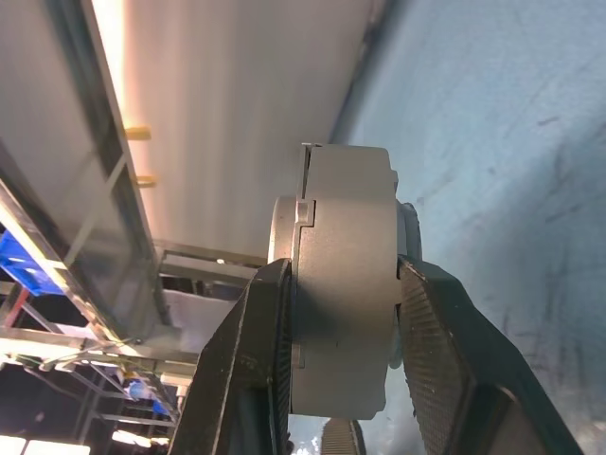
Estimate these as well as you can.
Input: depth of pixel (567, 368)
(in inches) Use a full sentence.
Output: Pixel (567, 368) sits 5 inches from the camera.
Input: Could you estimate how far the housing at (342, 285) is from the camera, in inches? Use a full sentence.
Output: The camera sees the housing at (342, 285) at a depth of 4 inches.
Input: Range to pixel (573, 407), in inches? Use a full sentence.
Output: Measured from the camera, pixel (573, 407) is 5 inches away.
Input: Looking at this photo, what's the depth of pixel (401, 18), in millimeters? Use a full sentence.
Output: The distance between the lens and pixel (401, 18) is 441 millimeters.
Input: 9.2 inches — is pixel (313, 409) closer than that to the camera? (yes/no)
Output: Yes.
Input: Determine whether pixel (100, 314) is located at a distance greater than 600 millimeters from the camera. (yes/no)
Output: Yes.
